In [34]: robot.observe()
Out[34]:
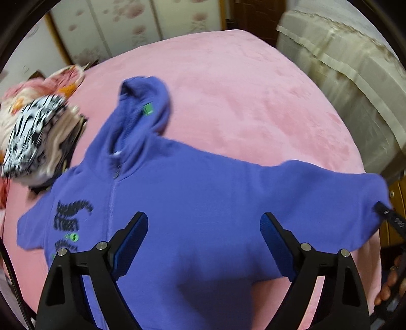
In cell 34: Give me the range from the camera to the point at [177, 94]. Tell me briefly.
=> That's 15.7 in.
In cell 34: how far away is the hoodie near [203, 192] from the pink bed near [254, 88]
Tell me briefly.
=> Estimated: 12.7 in.
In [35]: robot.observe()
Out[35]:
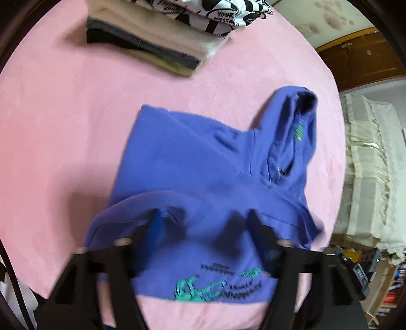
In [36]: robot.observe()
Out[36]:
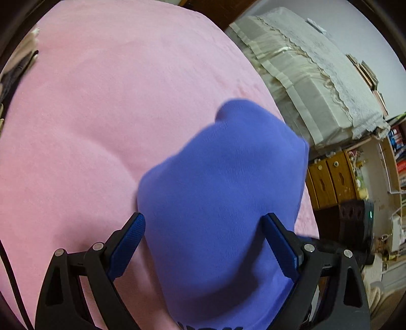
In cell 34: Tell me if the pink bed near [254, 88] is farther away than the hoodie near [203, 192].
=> Yes
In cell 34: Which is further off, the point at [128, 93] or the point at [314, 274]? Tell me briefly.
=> The point at [128, 93] sits farther back.
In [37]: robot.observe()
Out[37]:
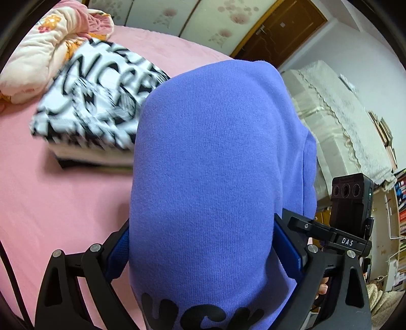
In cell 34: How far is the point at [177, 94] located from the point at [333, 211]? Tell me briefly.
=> Around 18.0 in.
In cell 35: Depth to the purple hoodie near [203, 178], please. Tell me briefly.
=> Close to 9.3 in.
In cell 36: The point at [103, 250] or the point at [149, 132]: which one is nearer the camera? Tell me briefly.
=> Pretty sure it's the point at [103, 250].
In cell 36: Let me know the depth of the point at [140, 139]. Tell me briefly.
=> The depth is 7.1 in.
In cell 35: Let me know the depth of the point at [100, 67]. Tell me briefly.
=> 7.6 in, roughly.
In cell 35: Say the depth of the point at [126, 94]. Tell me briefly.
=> 8.5 in, roughly.
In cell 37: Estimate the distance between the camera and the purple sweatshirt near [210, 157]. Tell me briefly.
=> That's 3.2 in.
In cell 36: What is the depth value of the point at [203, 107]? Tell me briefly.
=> The depth is 10.3 in.
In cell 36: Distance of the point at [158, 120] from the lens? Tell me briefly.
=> Approximately 8.0 in.
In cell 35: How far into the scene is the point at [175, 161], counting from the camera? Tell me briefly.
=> Looks like 8.6 in.
